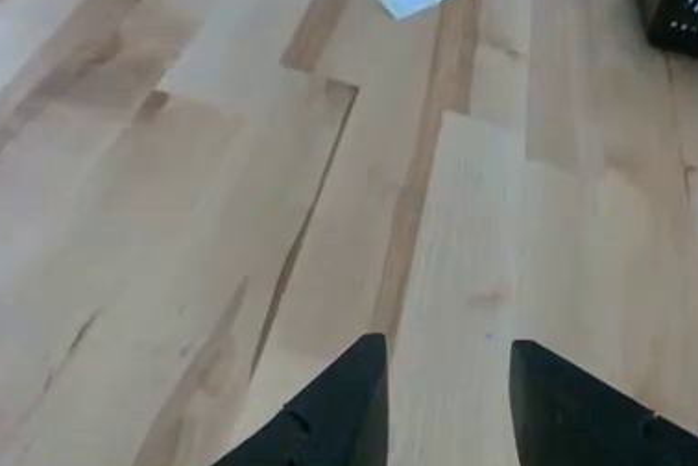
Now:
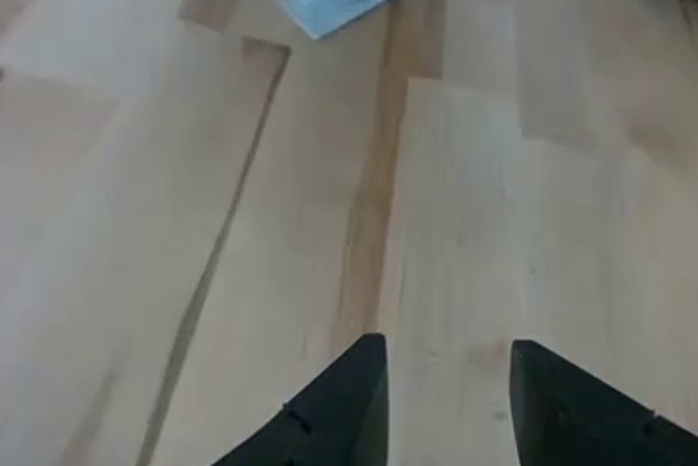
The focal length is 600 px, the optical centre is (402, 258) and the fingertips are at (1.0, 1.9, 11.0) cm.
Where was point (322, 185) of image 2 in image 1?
[374, 191]
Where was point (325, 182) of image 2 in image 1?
[377, 188]
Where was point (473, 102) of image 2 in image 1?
[491, 133]
